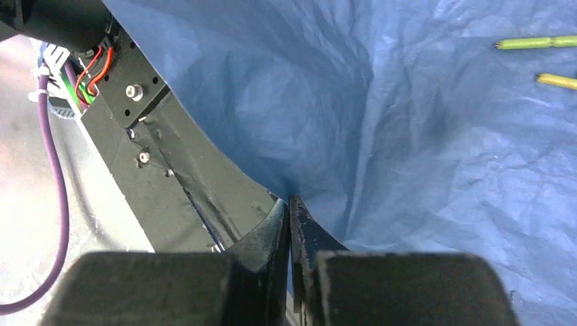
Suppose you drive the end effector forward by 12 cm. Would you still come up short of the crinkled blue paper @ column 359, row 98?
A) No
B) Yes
A) No
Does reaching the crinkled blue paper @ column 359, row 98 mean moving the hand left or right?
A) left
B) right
B) right
